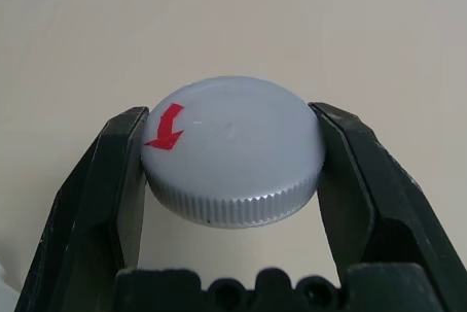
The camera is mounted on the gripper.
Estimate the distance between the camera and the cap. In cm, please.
10.4 cm

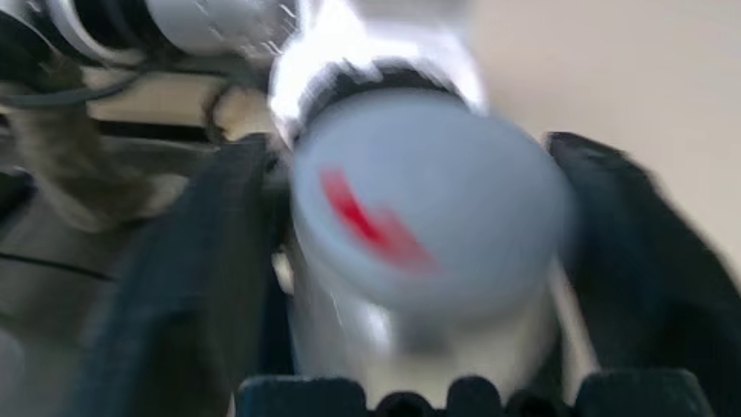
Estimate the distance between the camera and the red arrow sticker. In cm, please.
10.2 cm

